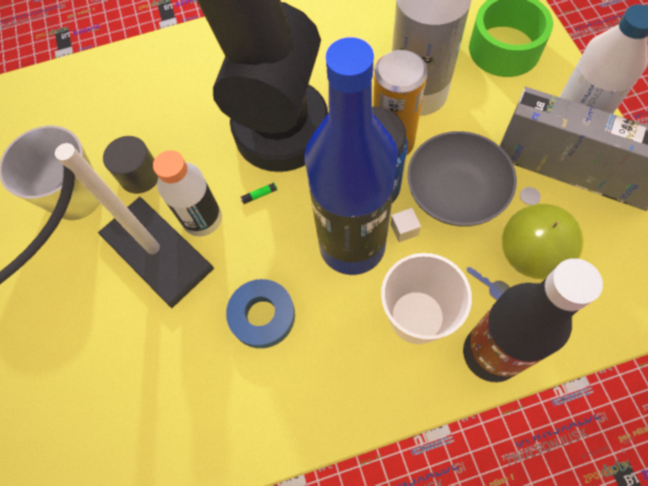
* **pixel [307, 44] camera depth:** 0.547 metres
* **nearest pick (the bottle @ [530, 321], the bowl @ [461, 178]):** the bottle
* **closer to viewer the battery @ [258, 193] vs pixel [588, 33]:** the battery @ [258, 193]
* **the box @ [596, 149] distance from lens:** 0.554 metres
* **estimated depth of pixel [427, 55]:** 0.572 metres
